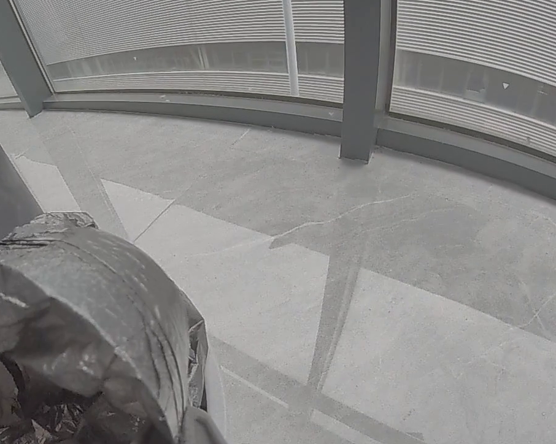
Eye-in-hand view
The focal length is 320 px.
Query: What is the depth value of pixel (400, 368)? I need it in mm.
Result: Roughly 385 mm.
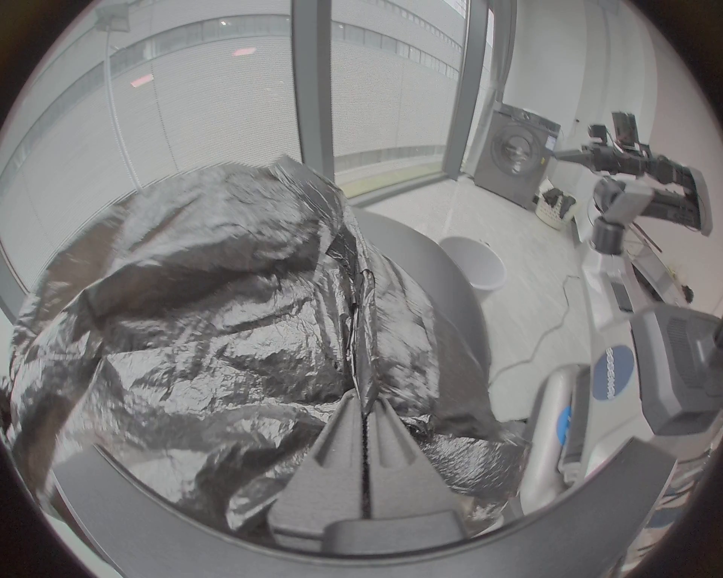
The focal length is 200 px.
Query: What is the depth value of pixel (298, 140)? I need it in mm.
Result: Roughly 736 mm.
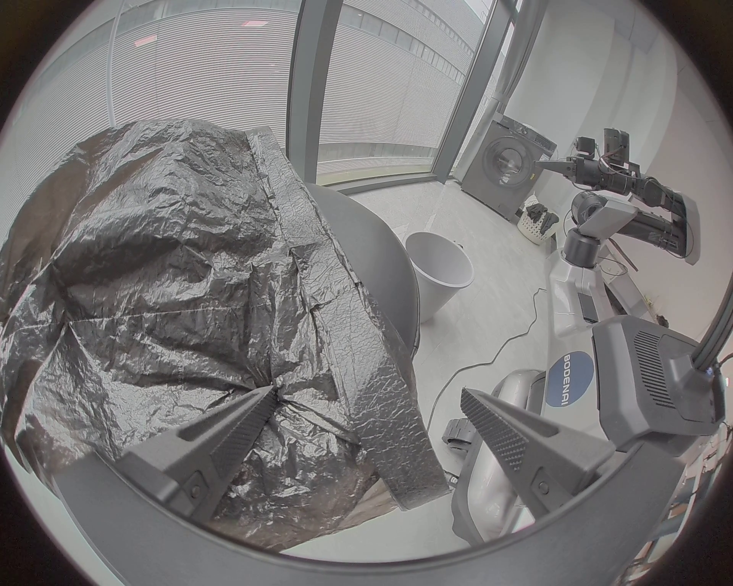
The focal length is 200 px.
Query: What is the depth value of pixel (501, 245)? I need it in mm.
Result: Roughly 1221 mm.
